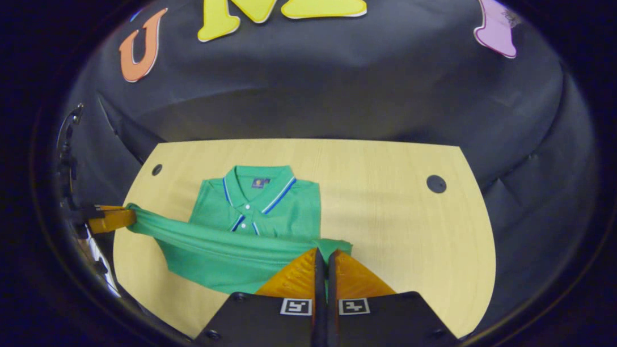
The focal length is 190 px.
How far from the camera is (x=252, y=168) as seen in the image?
434 mm

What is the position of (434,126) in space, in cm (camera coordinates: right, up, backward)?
(31.7, 13.7, -37.0)

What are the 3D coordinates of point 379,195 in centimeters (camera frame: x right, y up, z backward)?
(14.8, -5.4, -35.9)

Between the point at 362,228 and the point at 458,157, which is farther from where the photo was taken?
the point at 458,157

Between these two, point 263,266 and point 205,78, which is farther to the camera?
point 205,78

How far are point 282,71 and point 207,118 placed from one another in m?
0.27

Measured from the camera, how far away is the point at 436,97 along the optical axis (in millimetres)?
294

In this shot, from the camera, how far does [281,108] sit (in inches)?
15.67

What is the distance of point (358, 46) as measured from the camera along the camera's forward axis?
0.24 metres

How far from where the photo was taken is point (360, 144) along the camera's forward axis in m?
0.46

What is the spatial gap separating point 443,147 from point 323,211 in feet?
1.33

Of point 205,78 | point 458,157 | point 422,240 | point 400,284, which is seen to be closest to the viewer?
point 400,284

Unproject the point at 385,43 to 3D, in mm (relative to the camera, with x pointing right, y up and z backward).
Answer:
(129, 261, -221)

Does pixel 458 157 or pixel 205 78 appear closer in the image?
pixel 205 78

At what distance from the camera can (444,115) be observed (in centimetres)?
33.2

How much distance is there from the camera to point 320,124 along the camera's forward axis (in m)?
0.43

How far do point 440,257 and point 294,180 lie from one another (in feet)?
1.17

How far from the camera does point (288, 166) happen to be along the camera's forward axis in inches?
16.61

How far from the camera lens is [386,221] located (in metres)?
0.32

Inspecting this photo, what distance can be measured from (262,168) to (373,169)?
26.2cm

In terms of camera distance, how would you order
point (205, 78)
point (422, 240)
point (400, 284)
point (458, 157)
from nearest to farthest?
point (400, 284) < point (422, 240) < point (205, 78) < point (458, 157)

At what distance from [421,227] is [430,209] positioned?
54mm

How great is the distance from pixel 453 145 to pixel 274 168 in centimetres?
51.4
